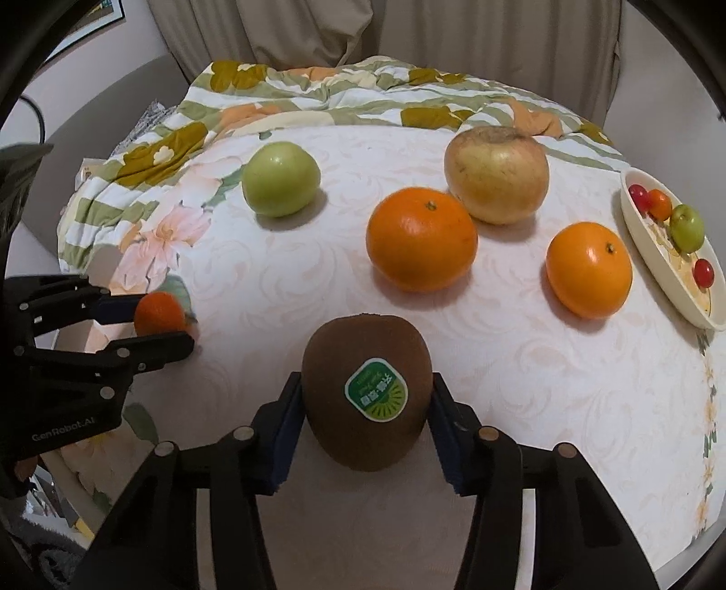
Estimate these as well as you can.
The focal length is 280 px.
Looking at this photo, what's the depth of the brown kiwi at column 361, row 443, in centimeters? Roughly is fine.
9 cm
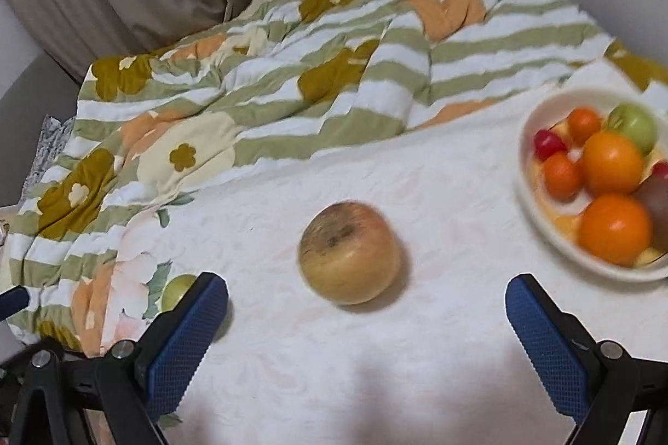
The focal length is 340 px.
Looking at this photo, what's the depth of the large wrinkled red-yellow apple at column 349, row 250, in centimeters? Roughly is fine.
21 cm
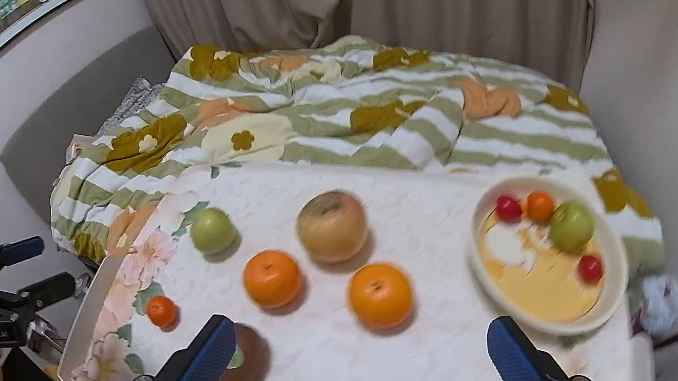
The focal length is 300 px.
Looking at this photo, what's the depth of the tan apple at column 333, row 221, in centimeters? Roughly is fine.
27 cm
